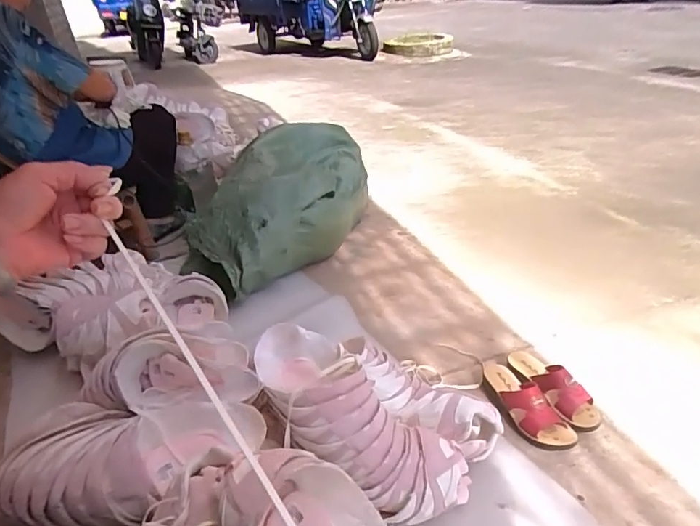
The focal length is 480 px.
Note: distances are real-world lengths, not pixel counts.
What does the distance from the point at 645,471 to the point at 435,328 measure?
1.789 feet

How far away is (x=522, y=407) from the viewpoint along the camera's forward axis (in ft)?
3.047

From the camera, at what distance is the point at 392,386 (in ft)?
2.860

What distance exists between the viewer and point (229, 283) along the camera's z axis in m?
1.274

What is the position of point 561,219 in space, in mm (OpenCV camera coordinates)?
(793, -165, 1767)

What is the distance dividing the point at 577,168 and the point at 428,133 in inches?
34.22

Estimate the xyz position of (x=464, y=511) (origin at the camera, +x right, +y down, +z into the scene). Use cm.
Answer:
(19.6, 42.4, 80.8)

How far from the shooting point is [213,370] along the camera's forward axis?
0.773 metres

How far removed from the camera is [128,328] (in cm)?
102.2

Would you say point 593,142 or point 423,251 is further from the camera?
point 593,142

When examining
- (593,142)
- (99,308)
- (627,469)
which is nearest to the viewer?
(627,469)

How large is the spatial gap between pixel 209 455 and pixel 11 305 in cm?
80.6

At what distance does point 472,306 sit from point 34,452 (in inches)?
40.83

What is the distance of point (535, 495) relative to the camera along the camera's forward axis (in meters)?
0.838

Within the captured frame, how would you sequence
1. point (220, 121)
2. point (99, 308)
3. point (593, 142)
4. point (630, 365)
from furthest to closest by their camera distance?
point (593, 142)
point (220, 121)
point (630, 365)
point (99, 308)

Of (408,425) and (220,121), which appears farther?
(220,121)

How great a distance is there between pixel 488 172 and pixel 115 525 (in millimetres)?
1931

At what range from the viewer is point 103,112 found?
4.543ft

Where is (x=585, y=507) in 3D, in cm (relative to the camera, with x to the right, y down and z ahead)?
(40.7, 42.1, 81.1)

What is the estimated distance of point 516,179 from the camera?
2.139 m

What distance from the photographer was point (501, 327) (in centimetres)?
122.5

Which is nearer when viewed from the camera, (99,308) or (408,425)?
(408,425)

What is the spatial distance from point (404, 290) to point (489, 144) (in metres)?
1.571
